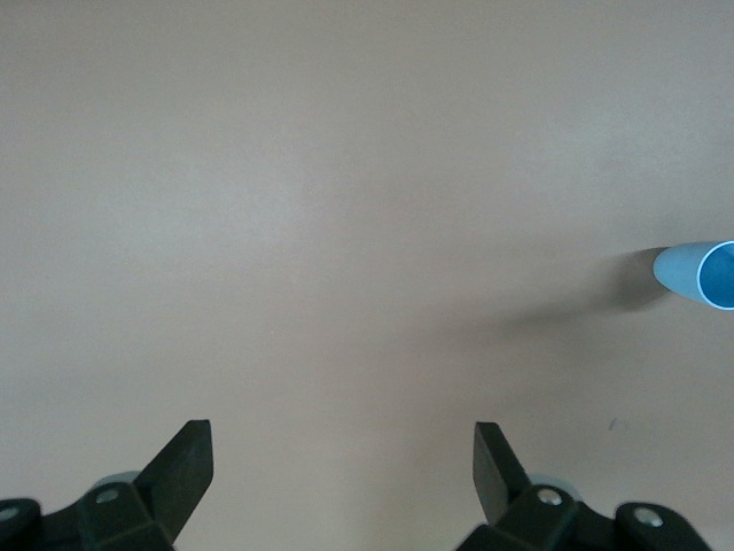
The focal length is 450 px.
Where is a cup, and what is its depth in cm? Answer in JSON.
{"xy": [697, 276], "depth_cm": 49.5}
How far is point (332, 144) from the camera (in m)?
0.587
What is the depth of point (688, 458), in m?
0.628
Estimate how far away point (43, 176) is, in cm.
60.3
